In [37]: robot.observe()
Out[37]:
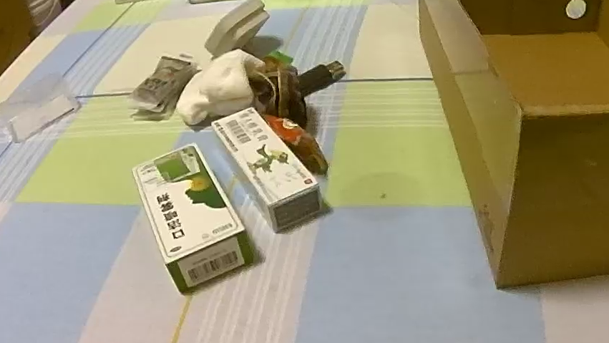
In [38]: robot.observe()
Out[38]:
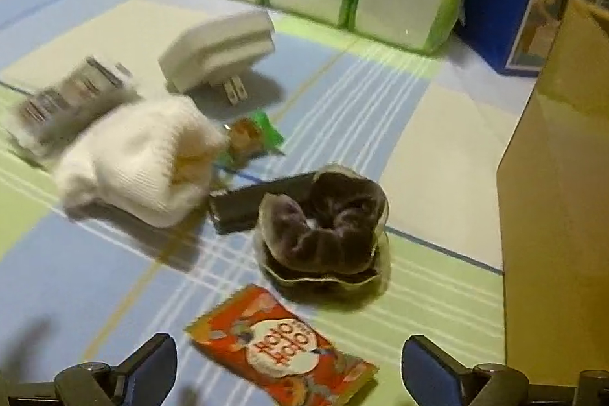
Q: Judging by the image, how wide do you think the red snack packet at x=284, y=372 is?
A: Around 31 millimetres
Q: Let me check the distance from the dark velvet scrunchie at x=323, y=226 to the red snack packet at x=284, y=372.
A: Around 69 millimetres
